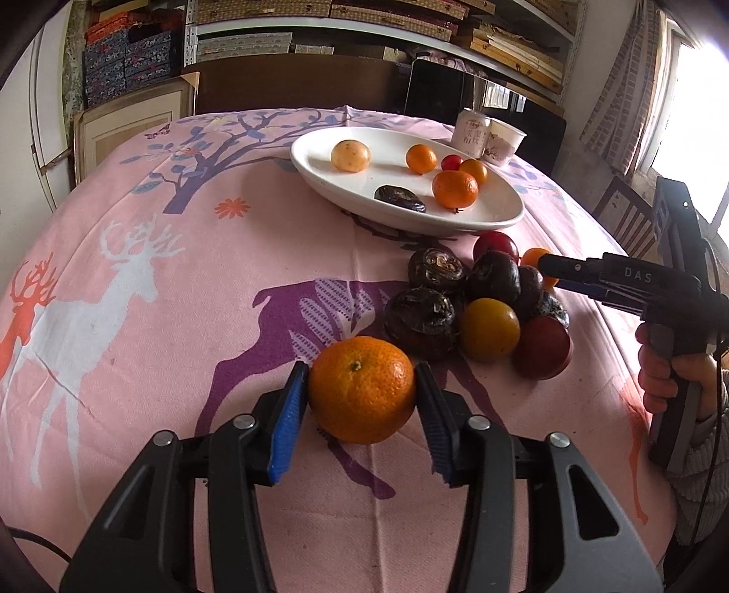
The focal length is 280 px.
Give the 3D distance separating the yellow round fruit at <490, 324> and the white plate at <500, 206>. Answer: Straight line: 0.196m.
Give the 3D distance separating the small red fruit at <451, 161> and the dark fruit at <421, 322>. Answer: Straight line: 0.270m.
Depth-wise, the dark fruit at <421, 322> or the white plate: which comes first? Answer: The dark fruit, by the look of it.
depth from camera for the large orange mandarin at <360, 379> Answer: It's about 0.097m away.
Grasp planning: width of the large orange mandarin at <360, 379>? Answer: Around 0.041m across.
